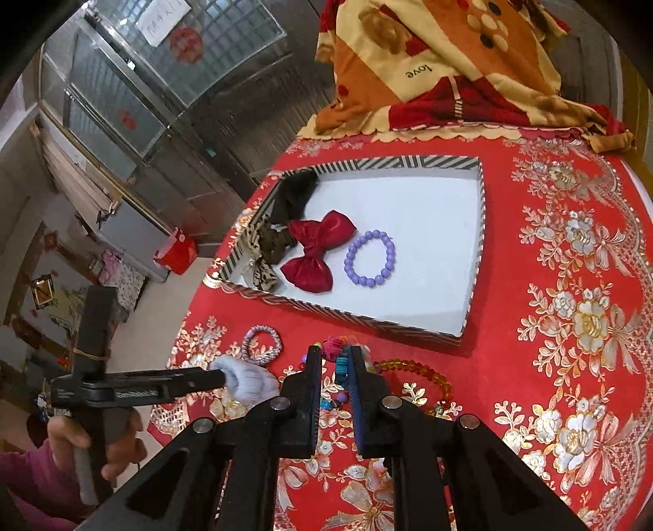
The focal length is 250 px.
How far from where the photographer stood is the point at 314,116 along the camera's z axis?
54.5cm

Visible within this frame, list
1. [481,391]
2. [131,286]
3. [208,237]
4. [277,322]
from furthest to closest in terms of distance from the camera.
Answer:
[131,286] > [208,237] > [277,322] > [481,391]

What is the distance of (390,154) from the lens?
372mm

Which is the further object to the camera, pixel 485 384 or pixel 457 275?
pixel 457 275

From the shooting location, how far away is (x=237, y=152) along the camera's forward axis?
103.1 centimetres

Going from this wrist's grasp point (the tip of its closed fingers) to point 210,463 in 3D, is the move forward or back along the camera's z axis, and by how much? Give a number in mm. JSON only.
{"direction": "back", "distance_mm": 79}

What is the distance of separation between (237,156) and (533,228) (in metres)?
1.240

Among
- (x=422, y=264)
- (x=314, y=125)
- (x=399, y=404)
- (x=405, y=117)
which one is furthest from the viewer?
(x=314, y=125)

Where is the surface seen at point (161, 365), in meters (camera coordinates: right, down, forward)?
(-1.416, 0.642, 1.721)

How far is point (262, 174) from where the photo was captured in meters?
1.139

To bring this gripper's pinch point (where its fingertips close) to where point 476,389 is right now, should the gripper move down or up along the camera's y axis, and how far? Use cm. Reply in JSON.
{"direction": "down", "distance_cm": 4.8}

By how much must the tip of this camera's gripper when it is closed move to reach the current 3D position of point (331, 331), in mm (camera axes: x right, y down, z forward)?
(2, 7, 135)

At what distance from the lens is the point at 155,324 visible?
2107mm

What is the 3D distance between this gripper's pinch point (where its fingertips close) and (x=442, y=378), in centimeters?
11.9

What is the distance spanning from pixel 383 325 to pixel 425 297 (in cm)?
5.6

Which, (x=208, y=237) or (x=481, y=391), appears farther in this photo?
(x=208, y=237)

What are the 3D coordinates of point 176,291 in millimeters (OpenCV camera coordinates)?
(-1508, 11, 2173)

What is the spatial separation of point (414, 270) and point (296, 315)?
0.144 m

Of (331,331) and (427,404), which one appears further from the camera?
(331,331)

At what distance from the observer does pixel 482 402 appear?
16.6 cm

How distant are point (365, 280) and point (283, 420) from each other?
0.208 meters

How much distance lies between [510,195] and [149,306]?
316.5cm

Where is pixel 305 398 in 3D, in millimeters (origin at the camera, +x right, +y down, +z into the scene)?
(-8, 37, 80)

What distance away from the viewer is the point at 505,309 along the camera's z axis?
19.1 centimetres

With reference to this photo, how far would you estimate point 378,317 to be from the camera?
0.246 meters

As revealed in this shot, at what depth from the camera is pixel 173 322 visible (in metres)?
1.928

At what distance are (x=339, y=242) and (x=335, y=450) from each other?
23.2 centimetres
